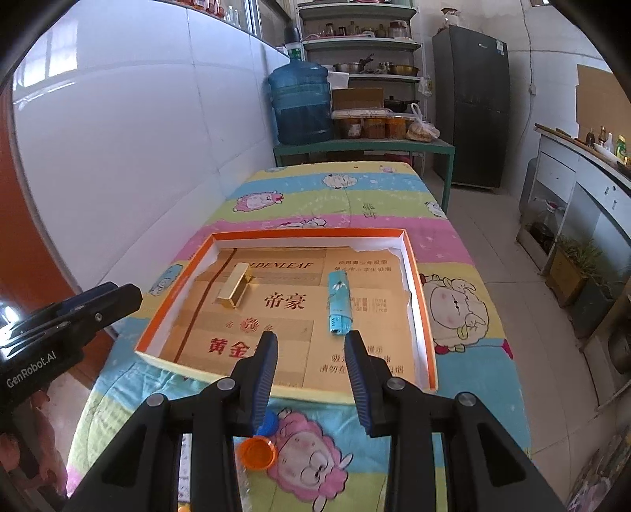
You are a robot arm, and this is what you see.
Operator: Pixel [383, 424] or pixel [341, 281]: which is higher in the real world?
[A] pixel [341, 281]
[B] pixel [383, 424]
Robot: [B] pixel [383, 424]
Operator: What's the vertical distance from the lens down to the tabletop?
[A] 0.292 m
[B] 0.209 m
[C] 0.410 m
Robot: [B] 0.209 m
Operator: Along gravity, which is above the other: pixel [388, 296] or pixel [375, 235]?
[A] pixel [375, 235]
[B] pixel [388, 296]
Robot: [A] pixel [375, 235]
